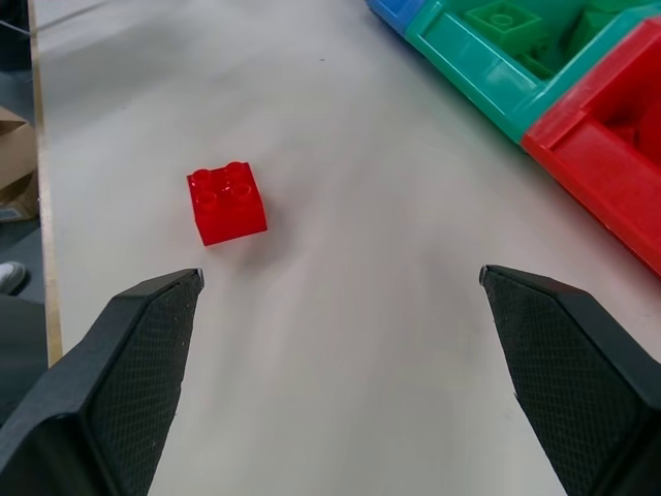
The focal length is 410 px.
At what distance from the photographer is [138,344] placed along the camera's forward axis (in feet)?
0.217

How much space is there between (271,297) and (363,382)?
0.054 metres

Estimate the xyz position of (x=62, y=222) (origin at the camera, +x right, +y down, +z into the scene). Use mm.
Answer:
(-133, -12, 204)

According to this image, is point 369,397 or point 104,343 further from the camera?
point 369,397

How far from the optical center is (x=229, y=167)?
0.195 meters

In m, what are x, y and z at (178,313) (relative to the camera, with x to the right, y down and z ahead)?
(-0.031, 0.014, 0.085)

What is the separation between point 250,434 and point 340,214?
0.357ft

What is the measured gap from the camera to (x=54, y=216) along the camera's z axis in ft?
0.675

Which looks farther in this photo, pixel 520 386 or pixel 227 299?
pixel 227 299

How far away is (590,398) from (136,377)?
0.236ft

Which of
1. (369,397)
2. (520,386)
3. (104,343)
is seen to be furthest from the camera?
(369,397)

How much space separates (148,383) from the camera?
6.9cm

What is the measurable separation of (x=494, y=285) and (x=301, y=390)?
8.9 cm

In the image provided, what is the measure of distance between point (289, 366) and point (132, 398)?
0.101 metres

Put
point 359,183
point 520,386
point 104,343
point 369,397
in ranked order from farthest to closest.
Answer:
point 359,183 → point 369,397 → point 520,386 → point 104,343

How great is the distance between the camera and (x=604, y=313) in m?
0.069

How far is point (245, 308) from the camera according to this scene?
0.578ft

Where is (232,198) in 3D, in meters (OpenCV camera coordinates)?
(-0.043, -0.022, 0.186)

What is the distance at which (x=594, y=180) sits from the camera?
6.99 inches

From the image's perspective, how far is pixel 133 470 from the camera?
0.210 ft

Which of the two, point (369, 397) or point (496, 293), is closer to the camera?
point (496, 293)

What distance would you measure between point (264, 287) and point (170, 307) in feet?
0.331

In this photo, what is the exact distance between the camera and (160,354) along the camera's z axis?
75 mm
